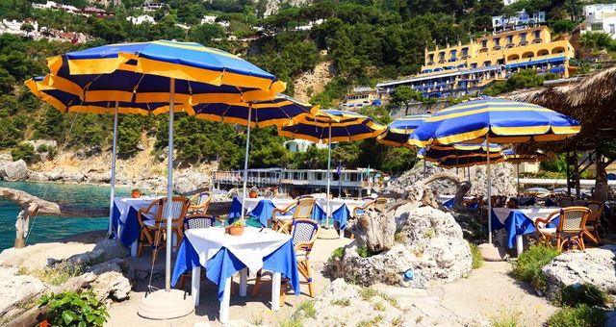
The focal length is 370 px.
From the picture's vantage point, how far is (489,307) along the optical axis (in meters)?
3.66

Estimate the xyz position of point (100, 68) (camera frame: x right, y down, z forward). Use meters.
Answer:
(-1.82, -0.83, 3.24)

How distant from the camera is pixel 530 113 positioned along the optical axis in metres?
5.28

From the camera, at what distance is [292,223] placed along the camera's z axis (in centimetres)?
451

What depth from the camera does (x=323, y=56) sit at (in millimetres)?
73062

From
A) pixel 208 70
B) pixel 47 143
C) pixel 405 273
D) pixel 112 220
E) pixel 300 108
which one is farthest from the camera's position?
pixel 47 143

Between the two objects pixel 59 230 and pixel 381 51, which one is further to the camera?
pixel 381 51

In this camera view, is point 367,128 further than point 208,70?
Yes

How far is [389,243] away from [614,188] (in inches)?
813

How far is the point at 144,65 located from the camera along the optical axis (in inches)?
125

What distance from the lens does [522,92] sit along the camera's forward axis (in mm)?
7777

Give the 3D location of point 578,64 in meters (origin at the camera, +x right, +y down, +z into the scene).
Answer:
(32.59, -11.87, 44.47)

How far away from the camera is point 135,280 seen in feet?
14.4

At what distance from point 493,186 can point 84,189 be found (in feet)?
131

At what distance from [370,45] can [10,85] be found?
60711 millimetres

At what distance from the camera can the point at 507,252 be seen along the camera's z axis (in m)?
5.64

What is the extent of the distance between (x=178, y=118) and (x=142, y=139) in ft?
25.2

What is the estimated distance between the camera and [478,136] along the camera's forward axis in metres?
5.13

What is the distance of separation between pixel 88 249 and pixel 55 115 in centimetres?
6222

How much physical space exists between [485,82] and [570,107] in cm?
4264

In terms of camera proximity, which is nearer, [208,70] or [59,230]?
[208,70]

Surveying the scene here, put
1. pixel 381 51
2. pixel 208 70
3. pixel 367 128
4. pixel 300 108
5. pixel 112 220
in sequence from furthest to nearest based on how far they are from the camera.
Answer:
pixel 381 51
pixel 367 128
pixel 300 108
pixel 112 220
pixel 208 70

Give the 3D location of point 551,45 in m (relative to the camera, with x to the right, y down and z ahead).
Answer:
(31.18, -15.13, 47.44)
